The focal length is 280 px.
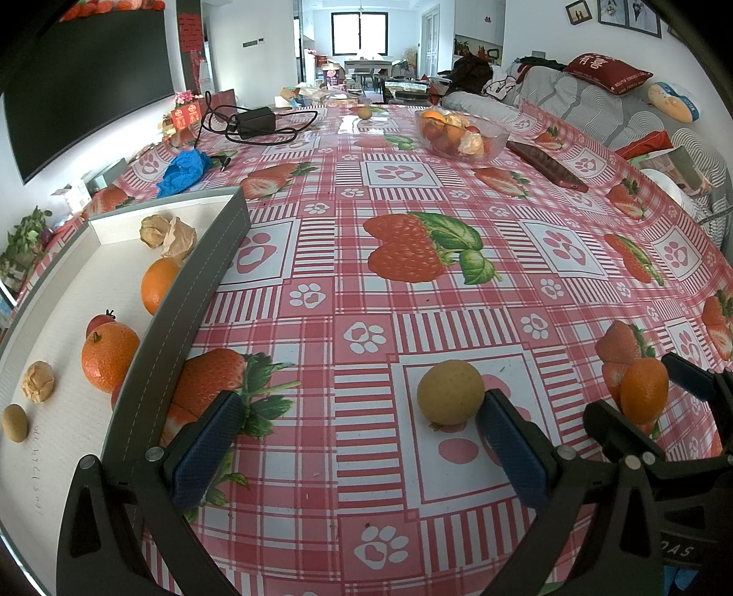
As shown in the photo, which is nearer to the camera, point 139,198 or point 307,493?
point 307,493

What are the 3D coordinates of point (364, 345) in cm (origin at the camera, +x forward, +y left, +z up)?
(13.2, -0.2, -1.5)

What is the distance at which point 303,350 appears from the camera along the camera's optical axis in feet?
0.43

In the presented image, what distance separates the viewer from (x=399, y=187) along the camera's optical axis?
9.30 inches

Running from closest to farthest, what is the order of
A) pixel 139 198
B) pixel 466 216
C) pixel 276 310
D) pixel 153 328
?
pixel 153 328 → pixel 276 310 → pixel 466 216 → pixel 139 198

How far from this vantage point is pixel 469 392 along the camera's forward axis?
97 mm

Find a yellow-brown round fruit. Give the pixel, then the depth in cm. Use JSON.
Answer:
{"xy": [451, 390], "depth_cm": 9.7}

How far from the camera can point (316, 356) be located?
0.420 feet

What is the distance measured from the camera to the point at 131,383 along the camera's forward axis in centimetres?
8.0

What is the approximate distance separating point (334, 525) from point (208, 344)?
4.16 inches

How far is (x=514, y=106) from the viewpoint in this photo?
1683 mm

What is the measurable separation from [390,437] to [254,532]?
68mm

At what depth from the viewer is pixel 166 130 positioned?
1.65 m

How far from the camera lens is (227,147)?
0.36 meters

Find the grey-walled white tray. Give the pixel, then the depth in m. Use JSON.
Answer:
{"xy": [192, 293], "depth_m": 0.129}

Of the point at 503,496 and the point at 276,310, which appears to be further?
the point at 276,310

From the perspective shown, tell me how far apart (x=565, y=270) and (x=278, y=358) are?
0.20 m

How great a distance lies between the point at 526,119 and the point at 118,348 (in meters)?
0.81

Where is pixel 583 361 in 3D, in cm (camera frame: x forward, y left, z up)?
(12.1, -12.8, -2.8)
